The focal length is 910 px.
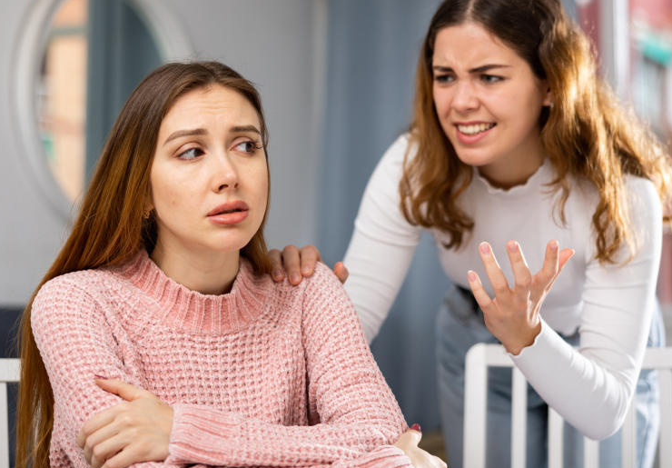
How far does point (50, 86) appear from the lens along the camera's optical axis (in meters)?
2.82

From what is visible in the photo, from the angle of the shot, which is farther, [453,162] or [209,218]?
[453,162]

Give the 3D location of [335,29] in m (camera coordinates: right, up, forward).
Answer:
(0.00, 0.89, 3.98)

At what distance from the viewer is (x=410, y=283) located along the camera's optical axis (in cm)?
372

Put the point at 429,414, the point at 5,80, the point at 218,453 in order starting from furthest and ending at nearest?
the point at 429,414 → the point at 5,80 → the point at 218,453

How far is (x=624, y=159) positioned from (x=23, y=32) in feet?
5.98

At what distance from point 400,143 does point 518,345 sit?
25.2 inches

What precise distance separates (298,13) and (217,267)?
2.88 meters

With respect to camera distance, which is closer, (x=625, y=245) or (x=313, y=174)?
(x=625, y=245)

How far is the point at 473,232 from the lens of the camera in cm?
174

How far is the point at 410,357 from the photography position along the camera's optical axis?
3711mm

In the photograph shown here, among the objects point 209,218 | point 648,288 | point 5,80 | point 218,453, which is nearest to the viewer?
point 218,453

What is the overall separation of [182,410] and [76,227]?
1.20 feet

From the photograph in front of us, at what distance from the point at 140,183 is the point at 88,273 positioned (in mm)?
140

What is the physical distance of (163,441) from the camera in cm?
98

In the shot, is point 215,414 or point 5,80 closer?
point 215,414

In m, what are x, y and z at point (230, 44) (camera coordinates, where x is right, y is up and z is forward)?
(-0.41, 0.74, 3.56)

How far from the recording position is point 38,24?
2.70m

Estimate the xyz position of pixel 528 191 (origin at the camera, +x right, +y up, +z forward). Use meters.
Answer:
(0.36, 0.08, 1.68)

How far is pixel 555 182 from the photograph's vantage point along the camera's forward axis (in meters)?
1.61

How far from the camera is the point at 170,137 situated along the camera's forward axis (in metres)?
1.20

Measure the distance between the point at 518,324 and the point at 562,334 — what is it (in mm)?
583

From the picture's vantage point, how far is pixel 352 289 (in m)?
1.71
